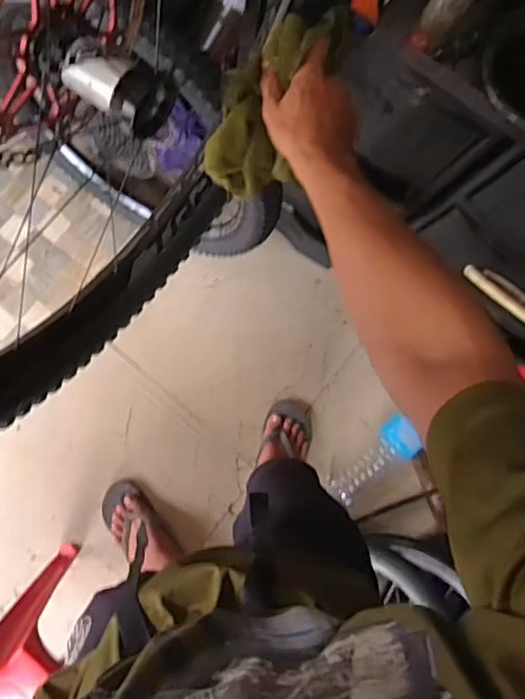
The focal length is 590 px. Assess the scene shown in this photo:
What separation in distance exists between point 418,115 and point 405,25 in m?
0.11

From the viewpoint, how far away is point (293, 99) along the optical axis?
0.55 metres

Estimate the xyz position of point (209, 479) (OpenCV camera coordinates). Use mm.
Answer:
(-133, 285, 1412)

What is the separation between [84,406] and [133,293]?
800mm

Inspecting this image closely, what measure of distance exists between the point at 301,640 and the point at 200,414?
0.98 metres

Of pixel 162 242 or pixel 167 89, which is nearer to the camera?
pixel 167 89

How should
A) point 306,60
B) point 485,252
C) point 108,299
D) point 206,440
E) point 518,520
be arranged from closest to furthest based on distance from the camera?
point 518,520 → point 306,60 → point 108,299 → point 485,252 → point 206,440

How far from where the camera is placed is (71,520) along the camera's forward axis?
1.36 m

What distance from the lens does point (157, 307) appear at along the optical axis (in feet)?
4.60

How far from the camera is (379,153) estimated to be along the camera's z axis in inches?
32.53

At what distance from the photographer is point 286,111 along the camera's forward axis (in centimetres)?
55.1

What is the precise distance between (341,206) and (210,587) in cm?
34.6

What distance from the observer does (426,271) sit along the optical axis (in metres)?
0.44

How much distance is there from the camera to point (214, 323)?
1.42 metres

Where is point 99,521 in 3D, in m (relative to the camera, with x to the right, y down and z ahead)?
(-0.379, 0.377, 1.366)

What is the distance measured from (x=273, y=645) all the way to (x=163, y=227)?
0.41m

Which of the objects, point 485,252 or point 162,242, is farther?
point 485,252

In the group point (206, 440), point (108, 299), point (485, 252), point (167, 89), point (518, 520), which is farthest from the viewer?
point (206, 440)

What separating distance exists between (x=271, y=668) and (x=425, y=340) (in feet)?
0.74

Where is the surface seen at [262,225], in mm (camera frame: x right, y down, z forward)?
(-4, -231, 1044)

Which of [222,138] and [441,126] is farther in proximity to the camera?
[441,126]

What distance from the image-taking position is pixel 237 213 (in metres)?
1.12

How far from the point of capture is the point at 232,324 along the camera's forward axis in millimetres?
1426
